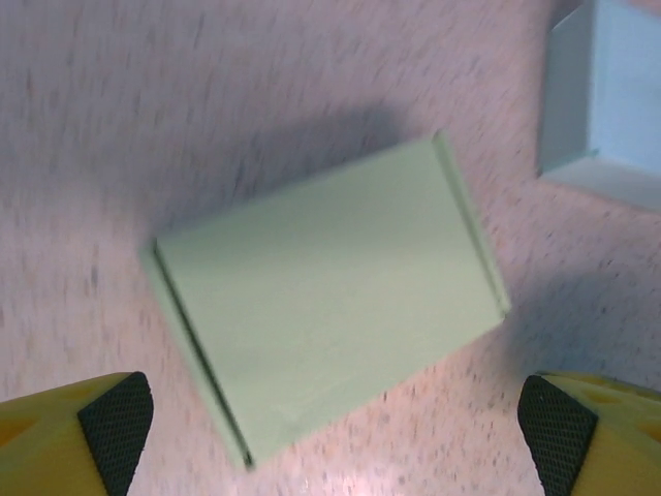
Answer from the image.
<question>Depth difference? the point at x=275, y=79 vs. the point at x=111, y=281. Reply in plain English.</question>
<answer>by 30 millimetres</answer>
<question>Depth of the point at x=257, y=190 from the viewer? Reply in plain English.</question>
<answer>214 millimetres from the camera.</answer>
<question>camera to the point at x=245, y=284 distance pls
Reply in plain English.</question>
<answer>Looks like 167 millimetres.</answer>
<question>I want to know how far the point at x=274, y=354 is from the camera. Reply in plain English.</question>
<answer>The camera is 169 millimetres from the point at x=274, y=354.</answer>
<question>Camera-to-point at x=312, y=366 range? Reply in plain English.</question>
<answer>About 175 millimetres.</answer>
